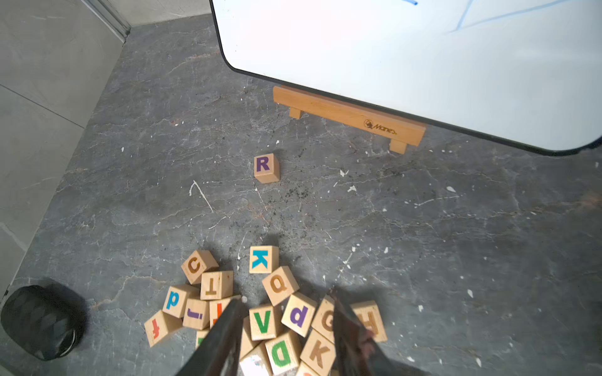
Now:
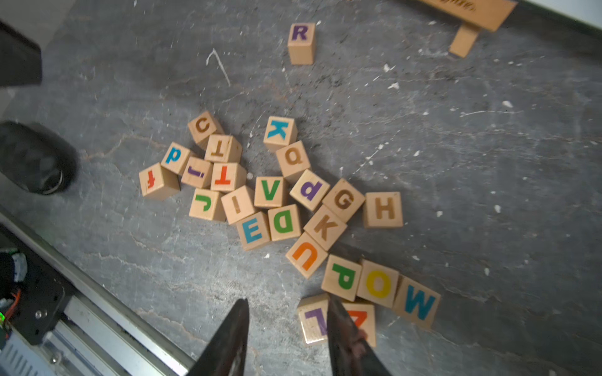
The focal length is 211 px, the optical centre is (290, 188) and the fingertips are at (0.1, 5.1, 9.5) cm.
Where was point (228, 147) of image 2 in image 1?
[219, 283]
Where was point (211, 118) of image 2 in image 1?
[200, 255]
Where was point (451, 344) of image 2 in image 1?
out of view
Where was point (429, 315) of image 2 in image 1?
out of view
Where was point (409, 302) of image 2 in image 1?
out of view
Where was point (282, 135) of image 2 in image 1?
[264, 264]
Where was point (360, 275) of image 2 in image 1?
out of view
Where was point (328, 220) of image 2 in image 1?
[321, 345]
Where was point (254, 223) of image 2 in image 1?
[254, 360]
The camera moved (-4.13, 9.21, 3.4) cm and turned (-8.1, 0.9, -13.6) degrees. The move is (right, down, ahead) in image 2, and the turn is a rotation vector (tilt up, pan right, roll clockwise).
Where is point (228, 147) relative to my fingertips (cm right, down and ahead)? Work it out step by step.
Match in image 1: (219, 283)
Lens distortion: small, but non-square pixels can throw off triangulation
Depth ≈ 23.7 cm
Right of the camera ≈ -7.0 cm
Down from the camera ≈ -4.3 cm
From the fingertips = (right, down, depth) − fingertips = (-7.0, -4.3, 23.7) − (0.1, 5.1, 9.5) = (-7.1, -9.4, 14.2) cm
Would closing now pinch that exact spot? no
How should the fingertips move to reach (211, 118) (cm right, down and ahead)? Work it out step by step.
Match in image 1: (200, 255)
Lens distortion: small, but non-square pixels can throw off triangulation
Depth ≈ 25.0 cm
Right of the camera ≈ -9.4 cm
Down from the camera ≈ -7.7 cm
From the fingertips = (right, down, depth) − fingertips = (-9.4, -7.7, 25.0) − (0.1, 5.1, 9.5) = (-9.5, -12.8, 15.5) cm
Would closing now pinch that exact spot? no
